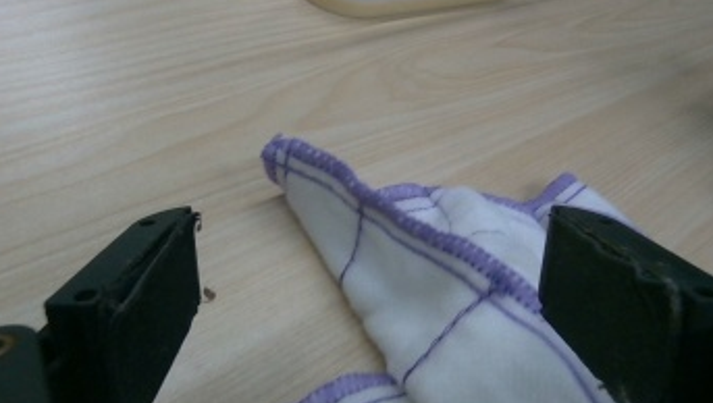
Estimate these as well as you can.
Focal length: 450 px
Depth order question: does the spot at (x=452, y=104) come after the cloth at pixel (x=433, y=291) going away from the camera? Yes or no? yes
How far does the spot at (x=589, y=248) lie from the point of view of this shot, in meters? The depth is 0.082 meters.
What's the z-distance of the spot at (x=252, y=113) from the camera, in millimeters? Approximately 201 millimeters.
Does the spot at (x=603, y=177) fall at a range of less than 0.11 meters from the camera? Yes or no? no
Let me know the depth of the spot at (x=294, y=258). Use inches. Roughly 6.4 inches.
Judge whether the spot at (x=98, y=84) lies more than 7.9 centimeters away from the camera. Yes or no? yes
